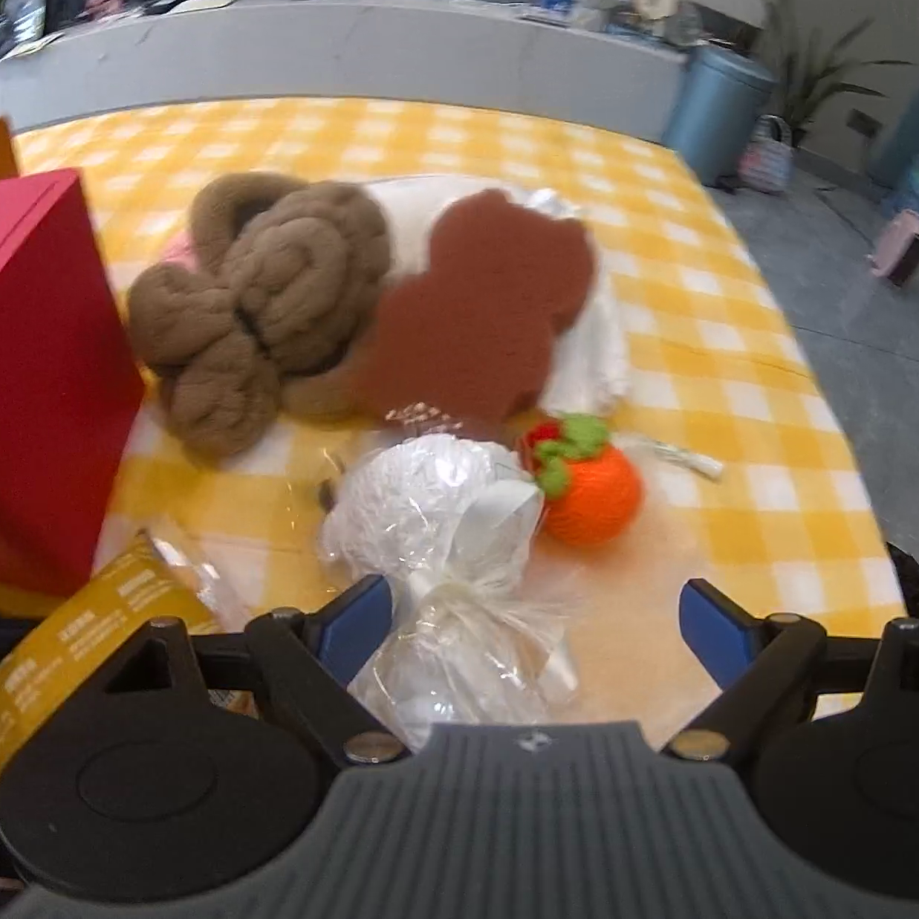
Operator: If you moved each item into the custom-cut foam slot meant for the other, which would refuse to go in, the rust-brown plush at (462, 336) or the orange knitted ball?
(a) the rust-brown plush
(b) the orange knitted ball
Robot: a
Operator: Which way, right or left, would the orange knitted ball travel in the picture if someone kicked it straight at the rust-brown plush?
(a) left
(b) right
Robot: a
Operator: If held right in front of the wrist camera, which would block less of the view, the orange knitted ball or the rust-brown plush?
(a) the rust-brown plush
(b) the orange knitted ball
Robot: b
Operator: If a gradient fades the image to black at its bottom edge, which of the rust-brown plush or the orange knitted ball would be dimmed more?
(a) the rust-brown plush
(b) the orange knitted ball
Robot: b
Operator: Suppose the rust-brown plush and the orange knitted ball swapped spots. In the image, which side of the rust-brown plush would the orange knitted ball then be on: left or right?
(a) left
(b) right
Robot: a
